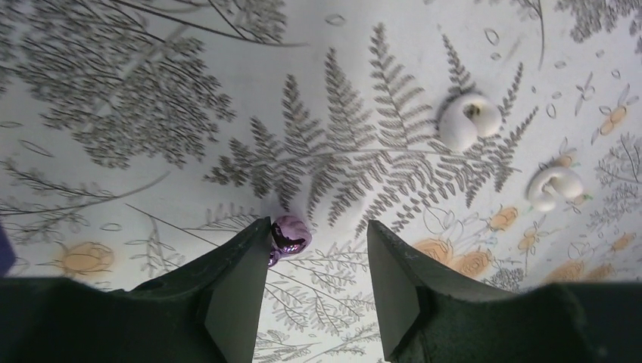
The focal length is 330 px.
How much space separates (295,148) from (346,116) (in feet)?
0.08

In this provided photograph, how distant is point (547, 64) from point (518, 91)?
1.6 cm

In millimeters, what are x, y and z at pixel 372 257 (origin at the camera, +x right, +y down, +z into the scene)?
(20, 29, 128)

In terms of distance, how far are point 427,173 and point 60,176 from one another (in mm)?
154

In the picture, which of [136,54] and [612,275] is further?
[612,275]

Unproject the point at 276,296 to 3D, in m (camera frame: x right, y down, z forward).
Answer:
(-0.026, 0.062, 0.181)

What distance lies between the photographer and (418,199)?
0.17m

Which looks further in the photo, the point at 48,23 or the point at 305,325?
the point at 305,325

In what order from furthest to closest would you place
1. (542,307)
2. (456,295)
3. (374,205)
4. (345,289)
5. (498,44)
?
(345,289) → (374,205) → (498,44) → (456,295) → (542,307)

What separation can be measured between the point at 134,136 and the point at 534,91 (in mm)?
174

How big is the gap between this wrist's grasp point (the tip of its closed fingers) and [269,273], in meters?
0.04

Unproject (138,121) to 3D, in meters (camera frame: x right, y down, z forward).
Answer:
(-0.065, -0.022, 0.114)

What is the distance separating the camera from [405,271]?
0.282 ft

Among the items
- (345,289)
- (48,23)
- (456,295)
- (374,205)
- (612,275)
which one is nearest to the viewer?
(456,295)

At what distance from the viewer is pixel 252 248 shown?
0.353ft

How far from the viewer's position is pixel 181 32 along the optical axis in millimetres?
103

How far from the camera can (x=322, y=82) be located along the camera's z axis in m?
0.12

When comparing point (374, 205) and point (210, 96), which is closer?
point (210, 96)

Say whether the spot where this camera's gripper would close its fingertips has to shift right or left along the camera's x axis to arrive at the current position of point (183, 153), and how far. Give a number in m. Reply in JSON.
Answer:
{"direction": "left", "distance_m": 0.051}

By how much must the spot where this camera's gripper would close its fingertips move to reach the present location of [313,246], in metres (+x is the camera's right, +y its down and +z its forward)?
(-0.003, 0.013, 0.019)

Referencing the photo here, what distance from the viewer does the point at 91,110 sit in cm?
10.8

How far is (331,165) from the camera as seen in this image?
145 mm

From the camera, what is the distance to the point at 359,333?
223mm

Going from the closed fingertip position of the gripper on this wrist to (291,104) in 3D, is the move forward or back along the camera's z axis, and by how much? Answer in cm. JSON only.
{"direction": "back", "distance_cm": 2.4}

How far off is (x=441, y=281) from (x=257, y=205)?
0.09m

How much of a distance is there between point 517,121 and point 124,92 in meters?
0.17

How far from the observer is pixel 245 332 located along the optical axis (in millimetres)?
101
